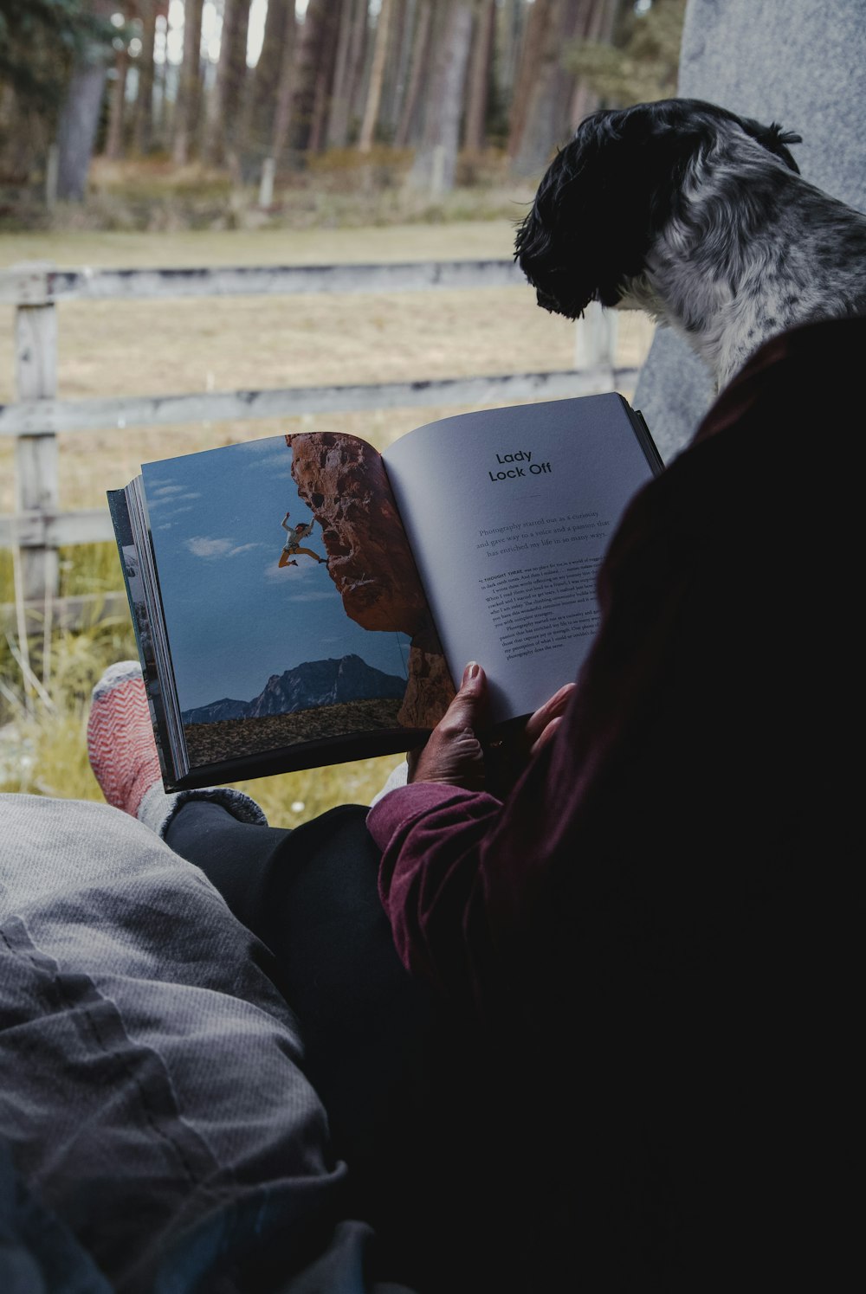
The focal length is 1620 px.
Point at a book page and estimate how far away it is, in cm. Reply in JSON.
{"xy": [287, 596], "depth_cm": 122.5}
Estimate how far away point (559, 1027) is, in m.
0.899
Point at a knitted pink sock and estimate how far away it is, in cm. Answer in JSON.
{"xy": [122, 737], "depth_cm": 158.0}
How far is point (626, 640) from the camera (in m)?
0.841
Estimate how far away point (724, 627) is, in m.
0.816
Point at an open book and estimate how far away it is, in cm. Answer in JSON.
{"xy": [369, 580], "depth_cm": 123.4}
